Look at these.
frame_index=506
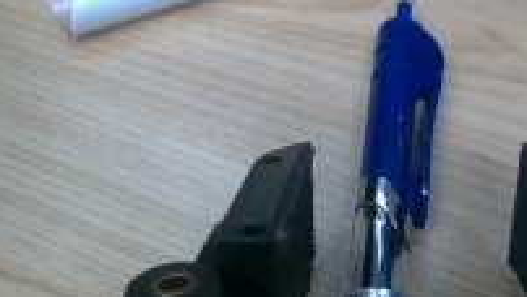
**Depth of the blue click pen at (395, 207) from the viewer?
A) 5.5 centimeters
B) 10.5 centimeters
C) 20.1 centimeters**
B)

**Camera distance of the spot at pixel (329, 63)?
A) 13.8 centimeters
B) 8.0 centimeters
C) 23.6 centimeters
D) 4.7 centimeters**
A)

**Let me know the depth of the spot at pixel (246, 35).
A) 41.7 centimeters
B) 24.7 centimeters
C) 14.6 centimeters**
C)

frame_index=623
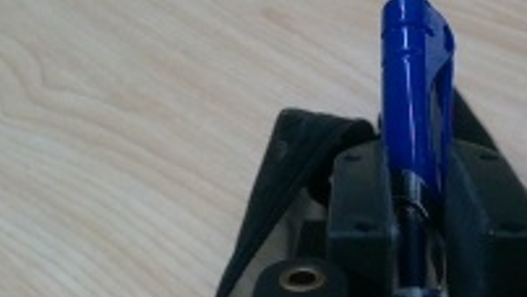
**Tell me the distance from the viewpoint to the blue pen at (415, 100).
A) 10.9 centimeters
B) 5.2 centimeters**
A)

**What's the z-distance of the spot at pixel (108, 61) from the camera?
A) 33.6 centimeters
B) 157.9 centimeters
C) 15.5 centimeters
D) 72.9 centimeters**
A)

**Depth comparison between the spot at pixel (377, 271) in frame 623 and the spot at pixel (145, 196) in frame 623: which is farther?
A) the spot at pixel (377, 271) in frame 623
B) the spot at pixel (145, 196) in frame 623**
B)

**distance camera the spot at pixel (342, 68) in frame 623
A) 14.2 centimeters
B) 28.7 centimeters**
B)

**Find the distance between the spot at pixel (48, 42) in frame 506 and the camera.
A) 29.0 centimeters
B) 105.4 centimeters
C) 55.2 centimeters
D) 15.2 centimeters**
D)

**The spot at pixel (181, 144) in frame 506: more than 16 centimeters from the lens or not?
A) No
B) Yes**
A)

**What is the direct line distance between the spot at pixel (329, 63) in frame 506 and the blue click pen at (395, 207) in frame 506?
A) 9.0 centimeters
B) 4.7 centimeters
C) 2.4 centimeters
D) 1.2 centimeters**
B)

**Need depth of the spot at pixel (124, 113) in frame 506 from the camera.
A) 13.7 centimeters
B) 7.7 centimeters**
A)

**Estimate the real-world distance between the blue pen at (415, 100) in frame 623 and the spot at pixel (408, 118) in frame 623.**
0.5 centimeters

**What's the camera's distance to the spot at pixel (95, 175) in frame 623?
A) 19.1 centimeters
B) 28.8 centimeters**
B)

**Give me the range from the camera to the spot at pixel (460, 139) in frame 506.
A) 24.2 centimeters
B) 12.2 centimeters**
B)

